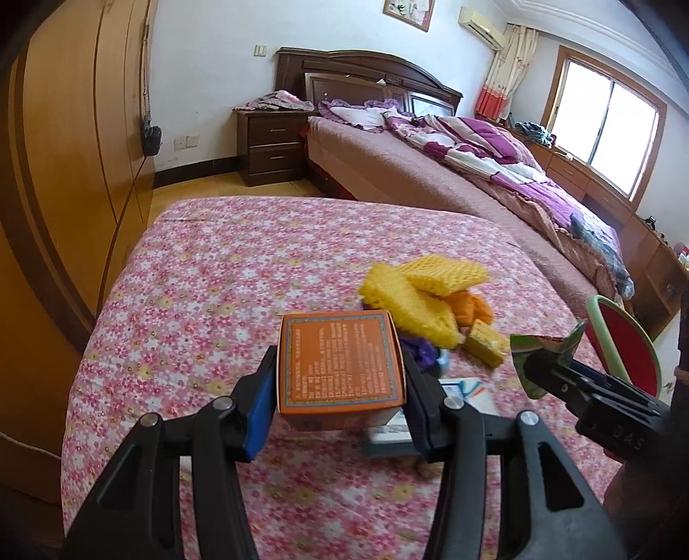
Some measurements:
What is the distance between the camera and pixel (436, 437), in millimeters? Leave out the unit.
63
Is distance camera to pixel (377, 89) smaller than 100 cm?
No.
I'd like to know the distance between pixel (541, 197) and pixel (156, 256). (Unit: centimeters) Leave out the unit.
146.2
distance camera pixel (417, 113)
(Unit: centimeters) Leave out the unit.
210.6
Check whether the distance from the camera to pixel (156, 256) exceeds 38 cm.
No.
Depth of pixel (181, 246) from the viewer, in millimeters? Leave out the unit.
252
